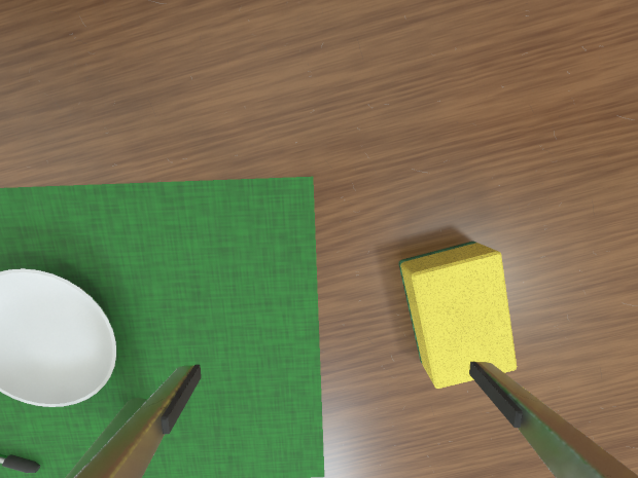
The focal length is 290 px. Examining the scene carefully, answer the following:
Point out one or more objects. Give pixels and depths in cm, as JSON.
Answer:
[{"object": "bowl", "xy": [46, 339], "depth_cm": 27.2}, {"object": "plug", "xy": [14, 462], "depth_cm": 29.7}, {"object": "sponge", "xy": [459, 310], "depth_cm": 23.6}]

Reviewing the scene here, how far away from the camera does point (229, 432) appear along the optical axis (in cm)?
30.3

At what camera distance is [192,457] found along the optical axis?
309 mm

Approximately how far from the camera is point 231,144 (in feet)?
0.794

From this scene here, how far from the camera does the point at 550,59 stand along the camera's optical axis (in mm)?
233

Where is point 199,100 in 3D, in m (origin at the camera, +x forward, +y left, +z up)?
(0.234, 0.097, 0.112)

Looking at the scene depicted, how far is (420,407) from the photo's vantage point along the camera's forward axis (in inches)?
11.87

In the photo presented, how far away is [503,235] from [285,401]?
26.4cm

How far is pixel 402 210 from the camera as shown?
25.7cm

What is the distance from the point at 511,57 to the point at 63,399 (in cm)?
48.8

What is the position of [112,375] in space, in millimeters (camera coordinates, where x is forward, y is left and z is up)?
(286, 204, -135)

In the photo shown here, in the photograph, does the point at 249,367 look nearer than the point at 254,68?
No

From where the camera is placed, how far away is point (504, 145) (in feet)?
0.808

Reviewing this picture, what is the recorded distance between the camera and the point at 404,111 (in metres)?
0.239

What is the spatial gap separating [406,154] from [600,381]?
1.011 ft

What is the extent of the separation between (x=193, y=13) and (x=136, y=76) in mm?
66

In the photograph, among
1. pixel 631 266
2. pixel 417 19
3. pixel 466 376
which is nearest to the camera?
pixel 417 19

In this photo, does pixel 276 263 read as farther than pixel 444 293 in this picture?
Yes
